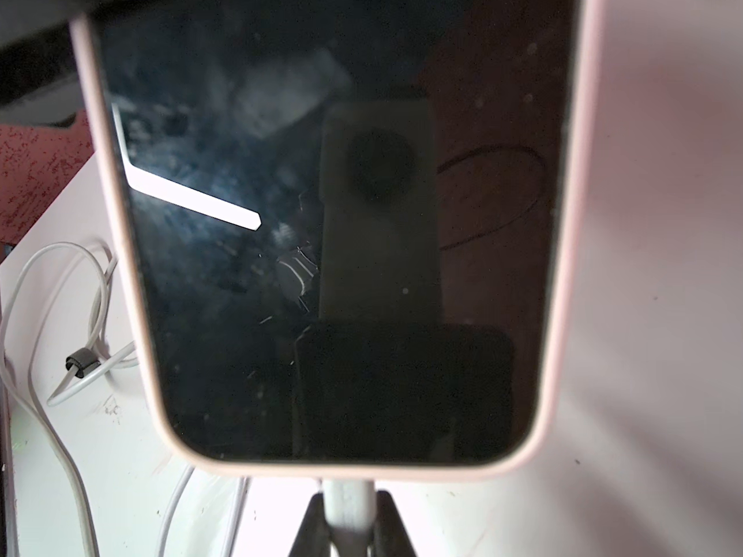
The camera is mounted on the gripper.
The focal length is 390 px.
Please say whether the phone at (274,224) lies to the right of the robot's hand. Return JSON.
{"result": false}

